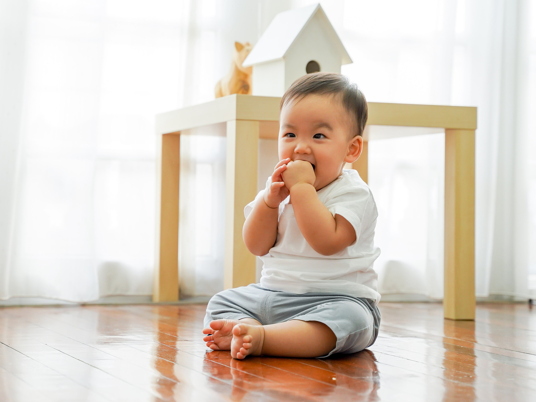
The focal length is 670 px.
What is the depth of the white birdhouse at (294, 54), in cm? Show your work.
Edges: (243, 65), (333, 29)
Actual size ~ 22.4 cm
Apparent size = sqrt((333 - 243)**2 + (65 - 29)**2) = 97 px
Depth = focal length * actual size / apparent size = 670 * 22.4 / 97 = 154.7 cm
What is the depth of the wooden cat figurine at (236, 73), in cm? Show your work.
Edges: (235, 41), (234, 93)
Actual size ~ 13.0 cm
Apparent size = sqrt((235 - 234)**2 + (93 - 41)**2) = 52 px
Depth = focal length * actual size / apparent size = 670 * 13.0 / 52 = 167.5 cm
